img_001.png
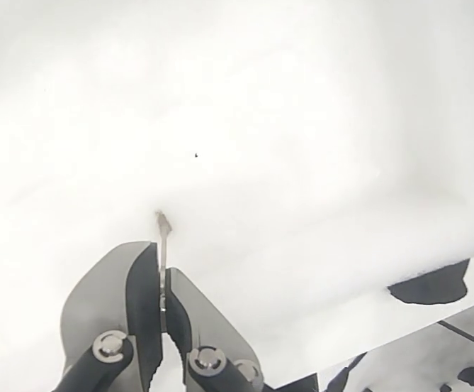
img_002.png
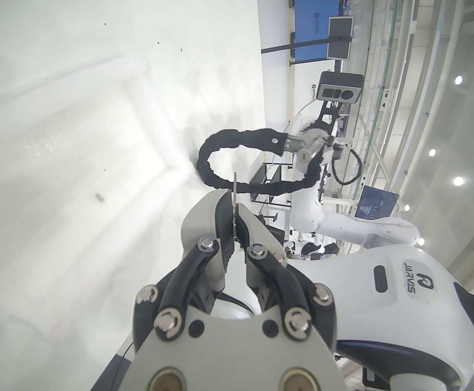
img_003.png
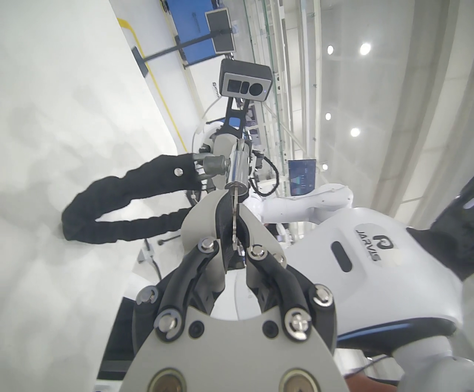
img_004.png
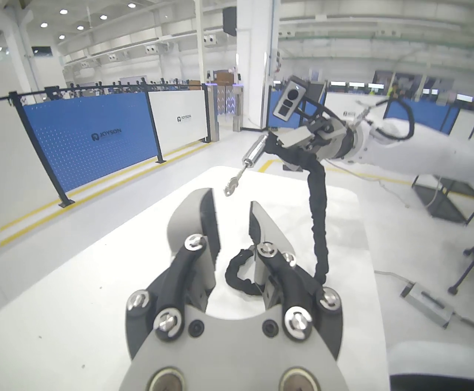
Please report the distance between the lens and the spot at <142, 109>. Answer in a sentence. From the viewpoint of this photo, the spot at <142, 109> is 230.8cm away.
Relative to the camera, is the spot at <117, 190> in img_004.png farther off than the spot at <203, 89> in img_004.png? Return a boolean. False
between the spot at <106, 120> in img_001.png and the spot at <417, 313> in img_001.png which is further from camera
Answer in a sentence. Between the spot at <106, 120> in img_001.png and the spot at <417, 313> in img_001.png, the more distant from the lens is the spot at <417, 313> in img_001.png.
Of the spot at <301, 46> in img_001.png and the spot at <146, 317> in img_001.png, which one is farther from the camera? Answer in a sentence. Between the spot at <301, 46> in img_001.png and the spot at <146, 317> in img_001.png, the one that lies farther from the camera is the spot at <301, 46> in img_001.png.
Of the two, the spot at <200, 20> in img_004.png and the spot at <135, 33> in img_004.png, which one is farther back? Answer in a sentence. Between the spot at <200, 20> in img_004.png and the spot at <135, 33> in img_004.png, the more distant from the lens is the spot at <135, 33> in img_004.png.
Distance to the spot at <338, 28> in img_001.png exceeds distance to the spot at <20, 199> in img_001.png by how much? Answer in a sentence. Along the optical axis, the spot at <338, 28> in img_001.png is offset behind the spot at <20, 199> in img_001.png by 6.0cm.
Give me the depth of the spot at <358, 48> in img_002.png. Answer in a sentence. The spot at <358, 48> in img_002.png appears at a camera distance of 312.1cm.
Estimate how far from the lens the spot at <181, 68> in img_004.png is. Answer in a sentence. The camera sees the spot at <181, 68> in img_004.png at a depth of 461.9cm.
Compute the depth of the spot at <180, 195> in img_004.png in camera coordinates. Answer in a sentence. The range from the camera to the spot at <180, 195> in img_004.png is 58.1cm.
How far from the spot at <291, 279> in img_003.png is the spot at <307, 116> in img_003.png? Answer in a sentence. distance from the spot at <307, 116> in img_003.png to the spot at <291, 279> in img_003.png is roughly 445.3cm
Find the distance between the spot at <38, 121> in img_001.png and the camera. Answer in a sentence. The range from the camera to the spot at <38, 121> in img_001.png is 15.8cm.
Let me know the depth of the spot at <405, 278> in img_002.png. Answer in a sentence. By my estimate, the spot at <405, 278> in img_002.png is 33.5cm from the camera.
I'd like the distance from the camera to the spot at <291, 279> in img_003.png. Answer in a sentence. Seen from the camera, the spot at <291, 279> in img_003.png lies at a depth of 7.4cm.
